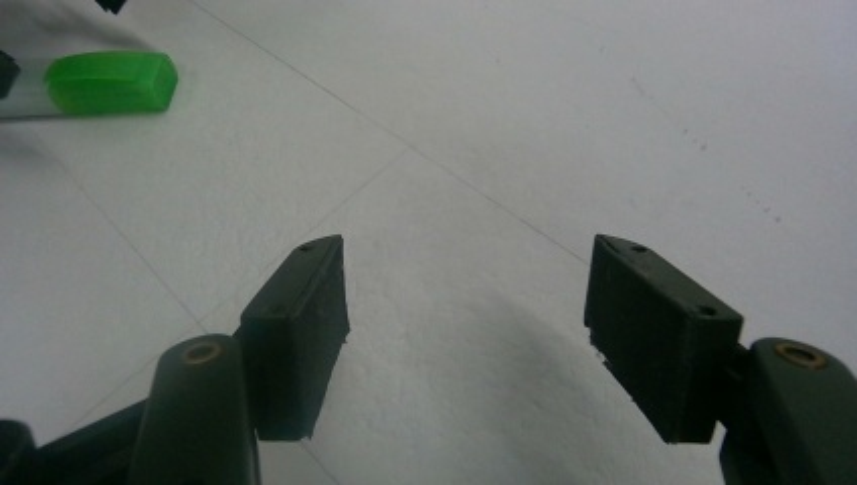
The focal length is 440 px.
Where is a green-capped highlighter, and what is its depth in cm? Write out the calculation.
Pixel: (114, 81)
Edges: (87, 53), (89, 114)
Apparent size = √((89 - 87)² + (114 - 53)²) = 61 px
Physical size ≈ 2.4 cm
Distance from the camera = focal length × physical size / apparent size = 440 × 2.4 / 61 = 17.3 cm
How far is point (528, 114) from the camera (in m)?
0.17
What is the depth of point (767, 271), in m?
0.14
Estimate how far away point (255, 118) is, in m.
0.17
